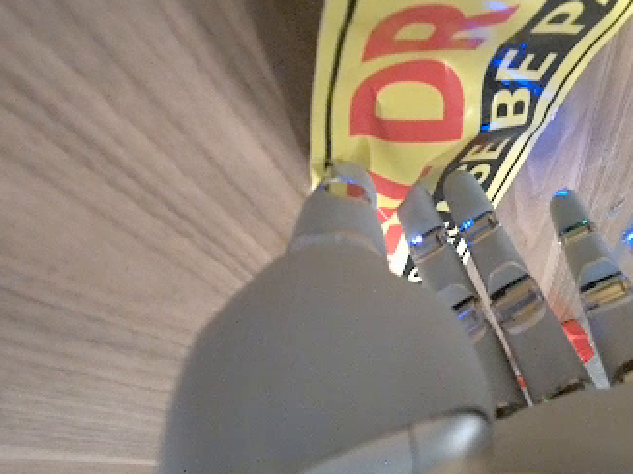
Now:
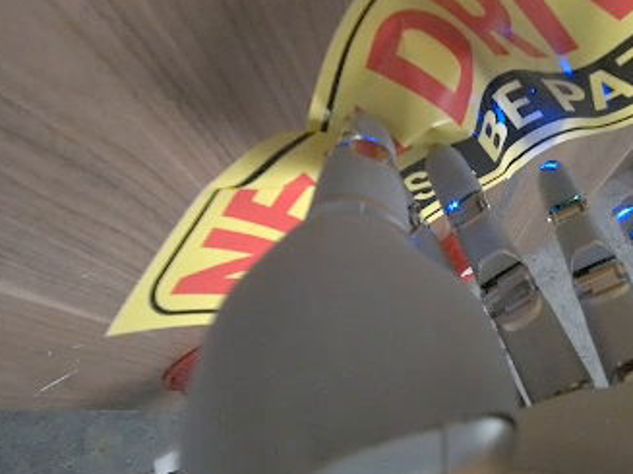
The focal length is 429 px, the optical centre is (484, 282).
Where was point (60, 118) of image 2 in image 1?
[143, 322]
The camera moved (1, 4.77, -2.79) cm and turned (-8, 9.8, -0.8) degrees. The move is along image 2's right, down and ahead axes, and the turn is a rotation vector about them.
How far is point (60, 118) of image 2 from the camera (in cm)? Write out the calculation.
Same point in image 1: (143, 322)
Lens distortion: small, but non-square pixels can throw off triangulation
Depth ≈ 16.1 cm
